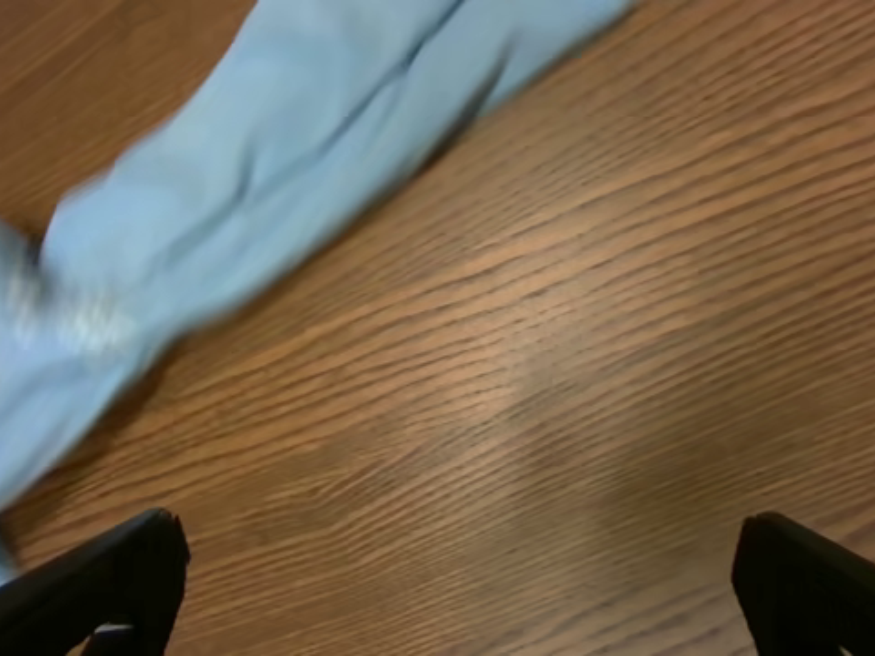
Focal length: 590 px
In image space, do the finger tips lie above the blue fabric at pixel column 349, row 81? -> No.
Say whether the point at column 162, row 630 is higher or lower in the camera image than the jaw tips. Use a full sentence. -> The point at column 162, row 630 is lower in the camera image.
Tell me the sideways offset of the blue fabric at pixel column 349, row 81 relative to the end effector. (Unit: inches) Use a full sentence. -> Relative to the jaws, the side-to-side position of the blue fabric is 2.2 in left.
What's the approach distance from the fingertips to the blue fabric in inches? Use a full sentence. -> In the gripper's forward direction, the gap from the tips to the blue fabric measures 9.8 in.
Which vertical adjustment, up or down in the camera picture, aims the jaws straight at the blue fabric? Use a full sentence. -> Aiming the end effector at the blue fabric requires, in the camera image, a move up.
